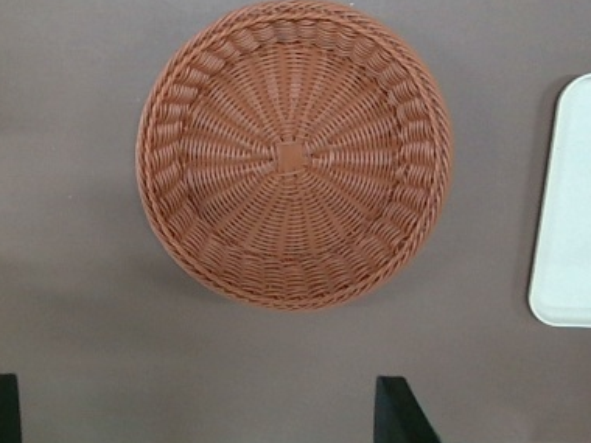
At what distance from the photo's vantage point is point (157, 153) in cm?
56.1

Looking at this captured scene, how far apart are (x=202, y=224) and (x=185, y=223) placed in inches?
0.79

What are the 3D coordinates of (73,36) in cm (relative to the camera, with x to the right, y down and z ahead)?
(-21.8, -18.2, 56.8)

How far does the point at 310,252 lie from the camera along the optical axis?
0.623 meters

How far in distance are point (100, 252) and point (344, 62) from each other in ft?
1.043

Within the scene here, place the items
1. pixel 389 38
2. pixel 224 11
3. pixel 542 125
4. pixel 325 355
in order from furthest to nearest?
1. pixel 325 355
2. pixel 542 125
3. pixel 224 11
4. pixel 389 38

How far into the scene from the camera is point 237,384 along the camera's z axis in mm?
676

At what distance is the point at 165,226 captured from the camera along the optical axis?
1.871 ft

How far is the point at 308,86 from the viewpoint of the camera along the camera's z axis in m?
0.582

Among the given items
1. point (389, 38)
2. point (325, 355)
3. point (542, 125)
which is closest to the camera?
point (389, 38)

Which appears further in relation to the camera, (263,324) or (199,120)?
(263,324)

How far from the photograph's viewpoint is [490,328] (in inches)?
26.64

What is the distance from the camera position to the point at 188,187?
23.61 inches

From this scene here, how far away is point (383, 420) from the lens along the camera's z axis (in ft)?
0.458

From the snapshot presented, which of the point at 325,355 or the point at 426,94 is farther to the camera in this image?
the point at 325,355

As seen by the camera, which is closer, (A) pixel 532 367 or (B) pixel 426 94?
(B) pixel 426 94

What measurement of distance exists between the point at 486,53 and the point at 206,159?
294mm

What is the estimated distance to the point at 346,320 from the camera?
2.177 feet

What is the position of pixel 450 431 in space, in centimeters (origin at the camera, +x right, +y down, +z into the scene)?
(17.3, 23.6, 70.6)

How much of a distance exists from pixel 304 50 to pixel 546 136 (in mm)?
261

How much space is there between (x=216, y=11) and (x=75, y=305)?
0.344m

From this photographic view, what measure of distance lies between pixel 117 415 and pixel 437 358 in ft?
1.192

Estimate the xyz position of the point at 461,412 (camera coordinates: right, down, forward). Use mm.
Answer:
(183, 213, 701)
